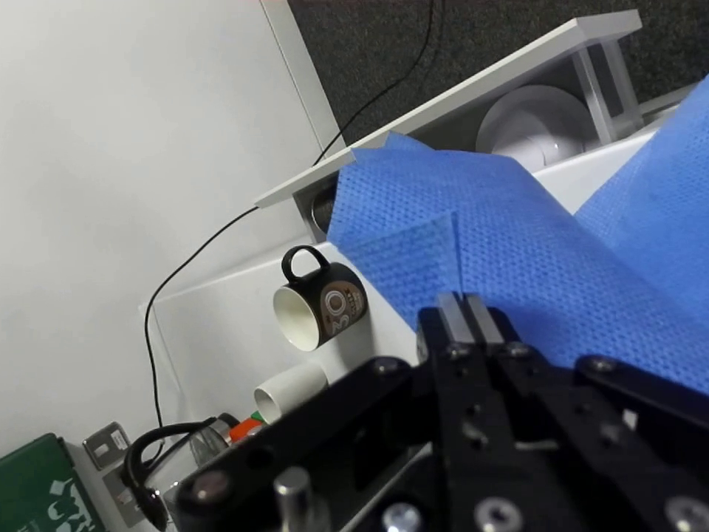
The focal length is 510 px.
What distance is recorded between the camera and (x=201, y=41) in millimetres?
1544

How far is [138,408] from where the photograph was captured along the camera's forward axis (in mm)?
1277

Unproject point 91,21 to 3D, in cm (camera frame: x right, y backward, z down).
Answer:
(-68.8, -133.0, -63.9)

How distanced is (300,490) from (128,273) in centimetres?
134.5

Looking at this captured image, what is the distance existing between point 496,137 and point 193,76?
116.2cm

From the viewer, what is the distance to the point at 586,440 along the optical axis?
0.287 ft

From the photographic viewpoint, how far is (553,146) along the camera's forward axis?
0.575m

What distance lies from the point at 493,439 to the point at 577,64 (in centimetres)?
51.1

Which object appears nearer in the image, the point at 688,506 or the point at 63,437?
the point at 688,506

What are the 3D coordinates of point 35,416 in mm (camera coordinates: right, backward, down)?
(-716, -1143, 337)

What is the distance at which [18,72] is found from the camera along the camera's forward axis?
1212 mm

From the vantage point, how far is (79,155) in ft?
4.163

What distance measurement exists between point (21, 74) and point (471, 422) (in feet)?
4.817

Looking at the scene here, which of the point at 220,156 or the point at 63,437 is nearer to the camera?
the point at 63,437

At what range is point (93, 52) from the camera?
52.20 inches

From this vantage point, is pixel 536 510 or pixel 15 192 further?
pixel 15 192

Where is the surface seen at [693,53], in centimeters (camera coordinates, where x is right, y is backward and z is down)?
(72.2, -106.9, -45.3)

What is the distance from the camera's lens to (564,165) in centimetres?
41.5

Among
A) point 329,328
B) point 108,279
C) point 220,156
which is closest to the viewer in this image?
point 329,328

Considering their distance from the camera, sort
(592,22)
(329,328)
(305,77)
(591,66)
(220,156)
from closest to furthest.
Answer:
(592,22) → (591,66) → (329,328) → (220,156) → (305,77)

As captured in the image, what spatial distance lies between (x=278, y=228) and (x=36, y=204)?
2.139ft

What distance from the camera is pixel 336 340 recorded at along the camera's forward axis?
745 millimetres

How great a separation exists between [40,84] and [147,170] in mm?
304
